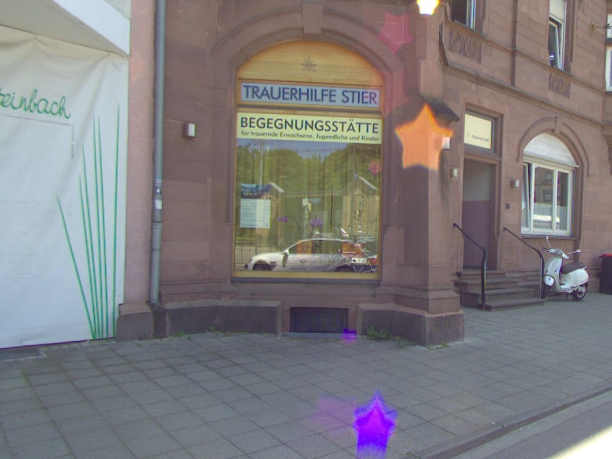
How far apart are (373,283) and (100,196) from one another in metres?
3.65

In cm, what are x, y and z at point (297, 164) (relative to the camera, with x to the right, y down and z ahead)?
(-11, -94, 789)

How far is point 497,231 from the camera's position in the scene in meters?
11.0

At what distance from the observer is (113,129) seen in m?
6.45

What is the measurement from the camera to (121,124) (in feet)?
21.3

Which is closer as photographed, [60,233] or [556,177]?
[60,233]

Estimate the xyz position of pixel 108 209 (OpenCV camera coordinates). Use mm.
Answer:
(-2324, -220, 6442)

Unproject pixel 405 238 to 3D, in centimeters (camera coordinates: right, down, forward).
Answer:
(138, 12, 709)

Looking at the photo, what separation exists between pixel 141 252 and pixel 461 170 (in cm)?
789

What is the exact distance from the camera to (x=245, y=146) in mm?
7906

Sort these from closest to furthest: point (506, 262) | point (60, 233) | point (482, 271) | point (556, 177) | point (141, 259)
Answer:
1. point (60, 233)
2. point (141, 259)
3. point (482, 271)
4. point (506, 262)
5. point (556, 177)

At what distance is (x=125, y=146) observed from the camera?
6494 millimetres

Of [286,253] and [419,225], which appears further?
[286,253]

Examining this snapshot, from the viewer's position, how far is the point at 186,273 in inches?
275

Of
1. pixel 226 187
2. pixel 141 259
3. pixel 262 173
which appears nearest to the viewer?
pixel 141 259

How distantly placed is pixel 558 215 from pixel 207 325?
33.3 ft

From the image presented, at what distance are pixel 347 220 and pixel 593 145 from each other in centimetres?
951

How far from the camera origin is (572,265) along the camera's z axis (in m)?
11.2

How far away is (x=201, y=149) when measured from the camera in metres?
7.10

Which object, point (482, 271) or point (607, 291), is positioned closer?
point (482, 271)

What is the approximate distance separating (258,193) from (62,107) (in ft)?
8.44

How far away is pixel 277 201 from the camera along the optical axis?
7928 millimetres

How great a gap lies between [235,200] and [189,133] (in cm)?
130
